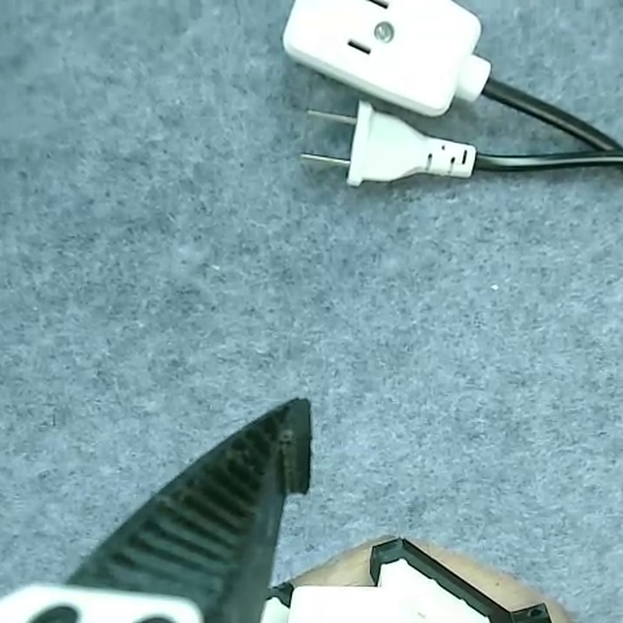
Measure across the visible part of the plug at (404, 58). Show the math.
Physical span ≈ 5.2 cm
Endpoints: (292, 58), (479, 58)
Apparent span = 479 − 292 = 187 px
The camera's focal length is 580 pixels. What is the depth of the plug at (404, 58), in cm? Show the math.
Depth = focal length × physical span / apparent span = 580 × 5.2 / 187 = 16.1 cm
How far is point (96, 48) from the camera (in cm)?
17.6
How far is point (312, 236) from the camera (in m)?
0.19
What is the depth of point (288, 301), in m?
0.20
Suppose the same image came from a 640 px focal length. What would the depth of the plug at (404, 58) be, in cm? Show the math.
Depth = focal length × physical span / apparent span = 640 × 5.2 / 187 = 17.8 cm
